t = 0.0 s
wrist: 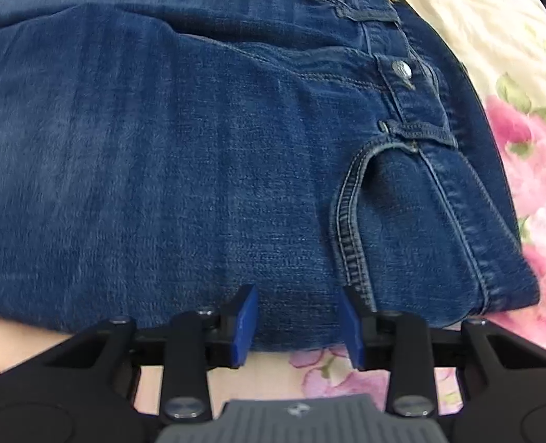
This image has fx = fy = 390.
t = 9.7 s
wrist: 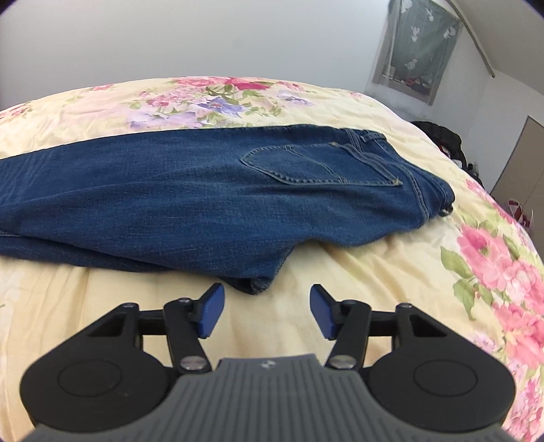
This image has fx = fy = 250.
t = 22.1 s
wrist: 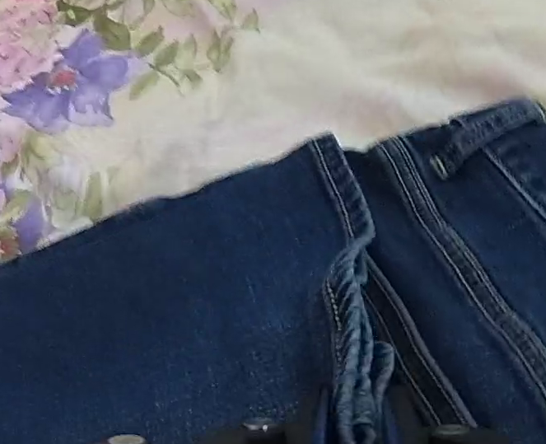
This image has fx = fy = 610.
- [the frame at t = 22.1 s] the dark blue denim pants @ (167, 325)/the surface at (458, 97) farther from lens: the surface at (458, 97)
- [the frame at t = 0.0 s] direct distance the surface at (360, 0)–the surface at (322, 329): 31.7 centimetres
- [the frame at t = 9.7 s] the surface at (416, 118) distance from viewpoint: 202.5 centimetres
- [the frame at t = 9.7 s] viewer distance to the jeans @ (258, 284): 18.6 centimetres
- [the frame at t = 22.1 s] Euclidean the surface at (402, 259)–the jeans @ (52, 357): 16.1 centimetres
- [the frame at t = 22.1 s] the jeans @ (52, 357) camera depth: 26.3 centimetres
